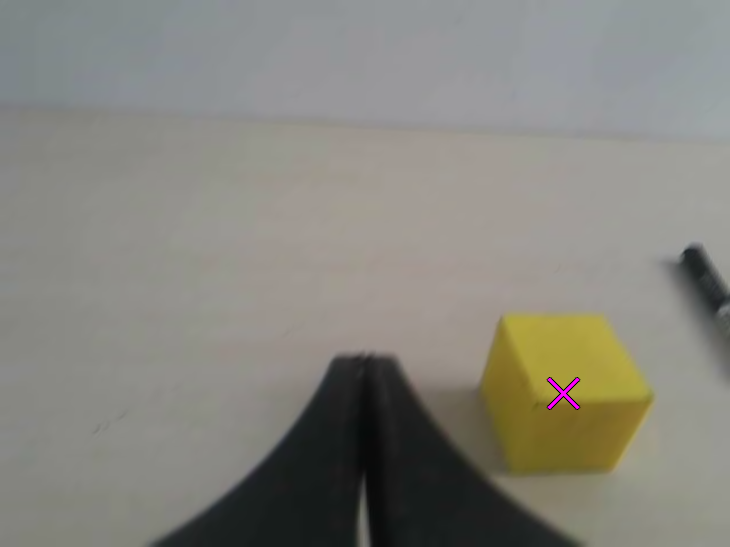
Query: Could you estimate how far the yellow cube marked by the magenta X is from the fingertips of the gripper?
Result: That's about 18.0 cm.
